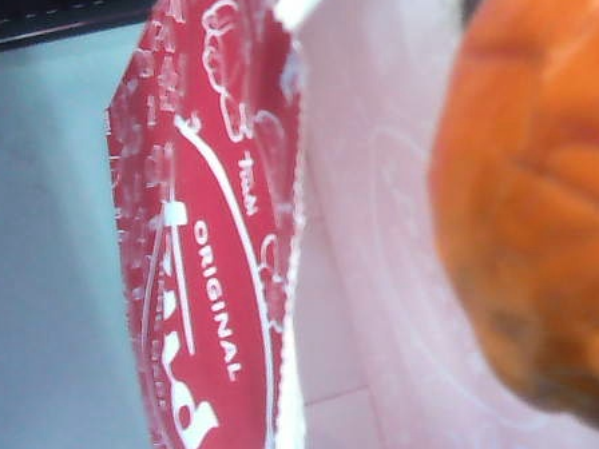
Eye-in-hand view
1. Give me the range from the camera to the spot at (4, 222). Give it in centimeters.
33
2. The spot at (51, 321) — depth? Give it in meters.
0.32
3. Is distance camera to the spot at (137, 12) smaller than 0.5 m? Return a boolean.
true
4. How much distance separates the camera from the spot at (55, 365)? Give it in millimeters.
318
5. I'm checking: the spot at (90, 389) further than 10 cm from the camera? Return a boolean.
true
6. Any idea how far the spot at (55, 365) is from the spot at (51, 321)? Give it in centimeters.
2
